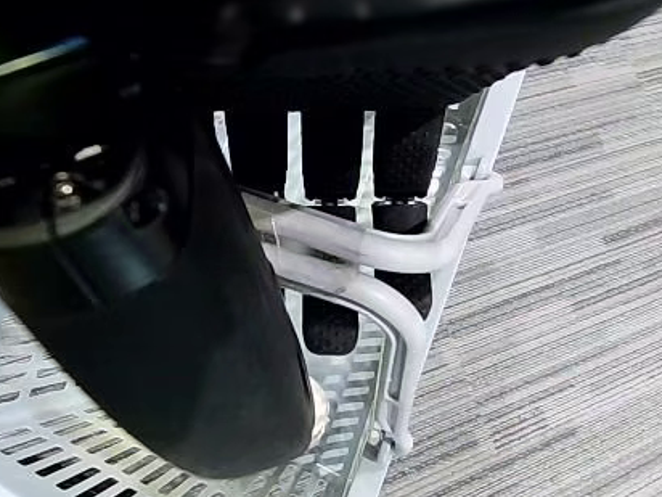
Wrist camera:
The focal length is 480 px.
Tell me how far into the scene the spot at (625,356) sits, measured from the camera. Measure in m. 0.700 metres
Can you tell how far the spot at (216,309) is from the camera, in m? 0.065 metres
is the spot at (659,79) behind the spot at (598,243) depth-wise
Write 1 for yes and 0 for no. 1
